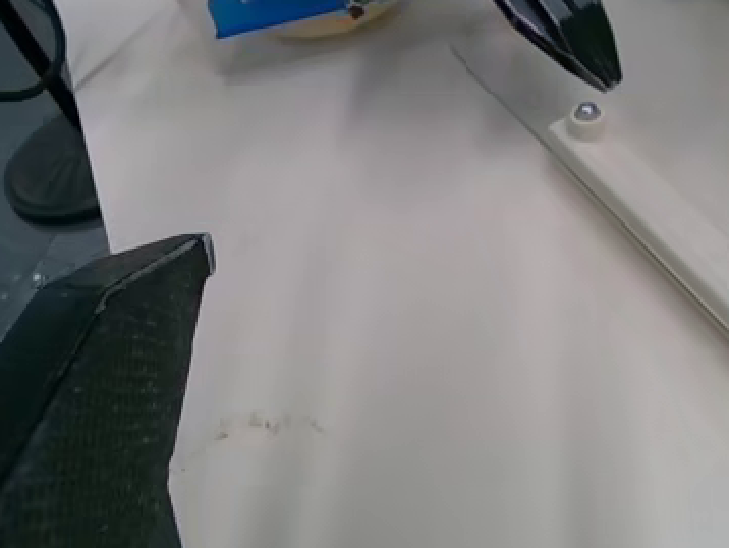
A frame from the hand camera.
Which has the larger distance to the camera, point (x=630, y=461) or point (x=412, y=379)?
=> point (x=412, y=379)
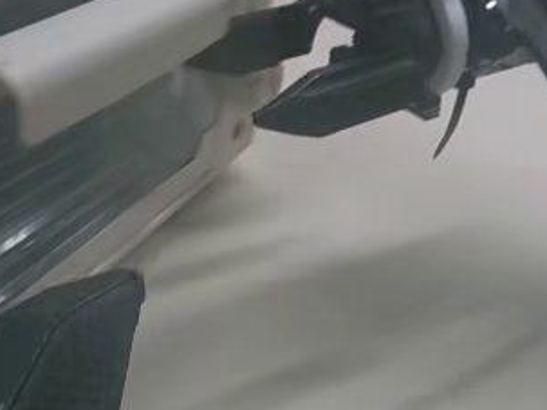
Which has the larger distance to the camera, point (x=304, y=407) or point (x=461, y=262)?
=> point (x=461, y=262)
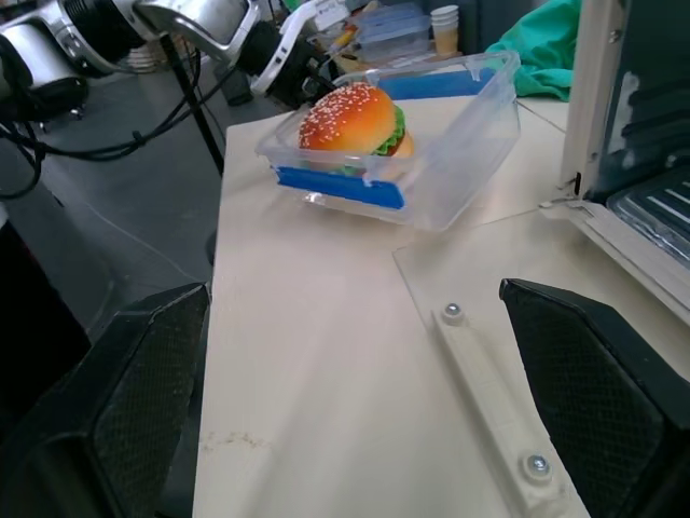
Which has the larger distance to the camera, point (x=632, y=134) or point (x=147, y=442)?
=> point (x=632, y=134)
